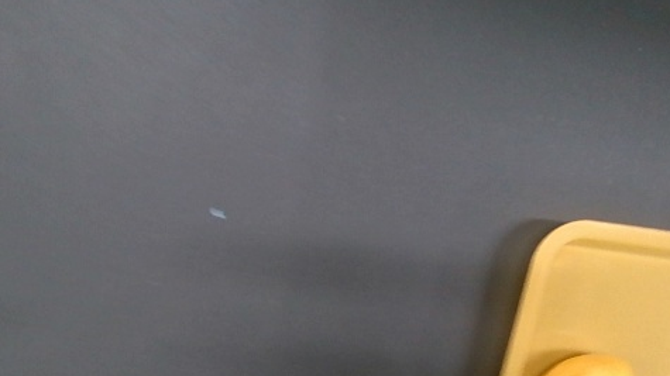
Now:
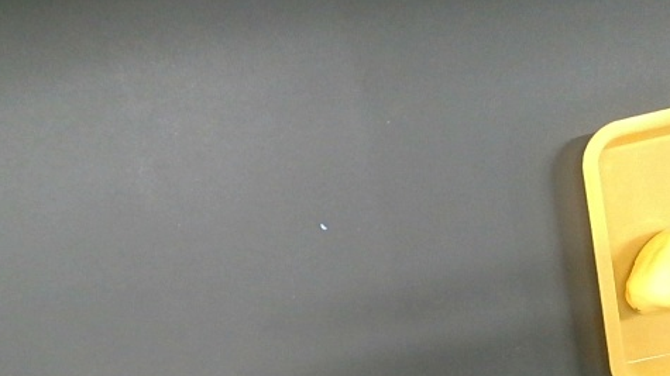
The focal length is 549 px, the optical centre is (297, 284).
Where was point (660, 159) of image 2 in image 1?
[613, 277]
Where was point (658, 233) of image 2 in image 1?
[580, 354]
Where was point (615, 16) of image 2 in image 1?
[633, 100]
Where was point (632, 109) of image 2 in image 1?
[608, 211]
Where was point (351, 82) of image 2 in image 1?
[314, 50]
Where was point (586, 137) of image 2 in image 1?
[550, 223]
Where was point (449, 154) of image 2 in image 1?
[396, 183]
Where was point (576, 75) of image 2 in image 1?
[567, 149]
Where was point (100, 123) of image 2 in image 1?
out of view
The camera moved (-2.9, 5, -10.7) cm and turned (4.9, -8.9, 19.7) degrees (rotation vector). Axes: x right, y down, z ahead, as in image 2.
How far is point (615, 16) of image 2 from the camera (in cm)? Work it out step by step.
Same point in image 1: (633, 100)
Lens distortion: small
Without the rotation = (633, 100) rotated by (-4.9, 8.9, -19.7) degrees = (663, 11)
Shift in x = 663 - 615 = 48 px
Pixels from centre = 663 - 297 = 366 px
Depth = (focal length * move right - pixels from centre * move ahead) / shift = (549 * (-2.9) - 366 * (-10.7)) / 48 = (-1592.1 - (-3916.2)) / 48 = 2324.1 / 48 = 48.4 cm
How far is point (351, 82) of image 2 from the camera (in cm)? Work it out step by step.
Same point in image 1: (314, 50)
Lens distortion: small
Without the rotation = (314, 50) rotated by (-4.9, 8.9, -19.7) degrees = (326, 95)
Shift in x = 326 - 351 = -25 px
Pixels from centre = 326 - 297 = 29 px
Depth = (focal length * move right - pixels from centre * move ahead) / shift = (549 * (-2.9) - 29 * (-10.7)) / (-25) = (-1592.1 - (-310.3)) / (-25) = -1281.8 / (-25) = 51.3 cm
